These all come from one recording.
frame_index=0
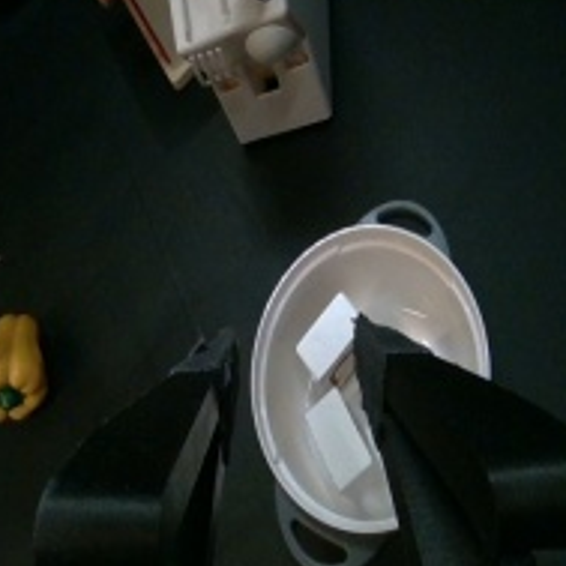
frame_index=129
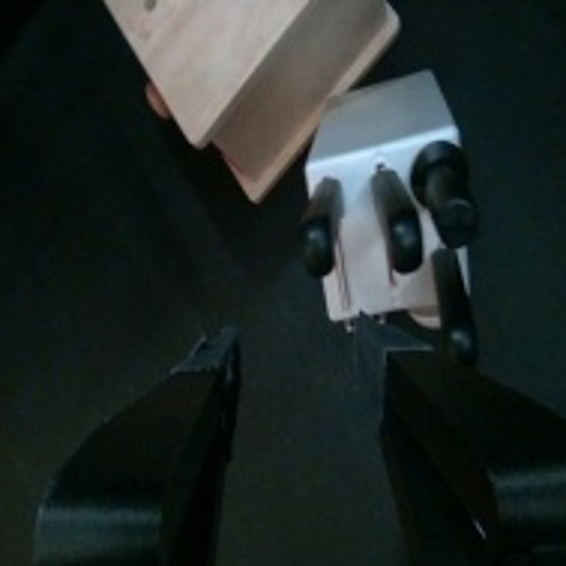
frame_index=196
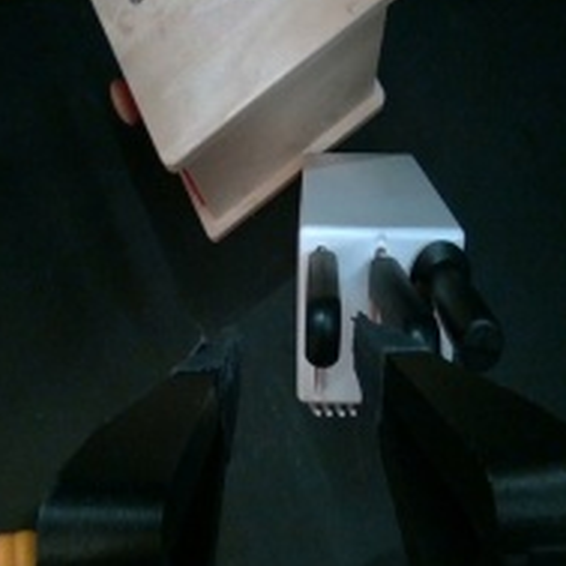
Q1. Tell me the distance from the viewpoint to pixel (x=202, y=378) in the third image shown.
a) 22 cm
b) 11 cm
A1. b)

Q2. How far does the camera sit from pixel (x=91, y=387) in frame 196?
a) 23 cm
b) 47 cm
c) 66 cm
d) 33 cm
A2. d)

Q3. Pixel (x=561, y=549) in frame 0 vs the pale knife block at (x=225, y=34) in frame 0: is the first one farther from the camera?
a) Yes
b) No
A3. b)

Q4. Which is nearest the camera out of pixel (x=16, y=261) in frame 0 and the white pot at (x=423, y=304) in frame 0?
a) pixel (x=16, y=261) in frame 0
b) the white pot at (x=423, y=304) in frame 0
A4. b)

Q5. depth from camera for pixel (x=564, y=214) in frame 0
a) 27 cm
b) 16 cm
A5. a)

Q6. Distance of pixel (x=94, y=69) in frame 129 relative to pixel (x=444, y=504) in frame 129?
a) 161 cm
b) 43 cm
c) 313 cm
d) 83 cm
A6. b)

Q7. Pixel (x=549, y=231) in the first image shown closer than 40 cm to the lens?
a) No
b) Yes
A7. b)

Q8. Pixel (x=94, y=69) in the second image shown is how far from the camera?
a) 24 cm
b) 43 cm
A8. b)

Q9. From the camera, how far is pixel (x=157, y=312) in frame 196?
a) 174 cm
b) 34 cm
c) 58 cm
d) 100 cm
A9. b)

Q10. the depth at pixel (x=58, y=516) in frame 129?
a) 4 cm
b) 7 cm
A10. b)

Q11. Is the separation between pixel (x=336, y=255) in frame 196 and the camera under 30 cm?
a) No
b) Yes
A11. b)

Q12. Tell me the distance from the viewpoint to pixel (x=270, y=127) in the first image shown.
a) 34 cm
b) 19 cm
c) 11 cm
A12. a)

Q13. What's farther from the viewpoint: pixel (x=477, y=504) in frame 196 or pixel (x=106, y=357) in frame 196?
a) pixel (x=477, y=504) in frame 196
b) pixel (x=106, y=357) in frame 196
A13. b)

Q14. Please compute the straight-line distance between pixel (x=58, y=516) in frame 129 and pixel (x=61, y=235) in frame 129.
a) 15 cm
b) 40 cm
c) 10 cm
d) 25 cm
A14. b)

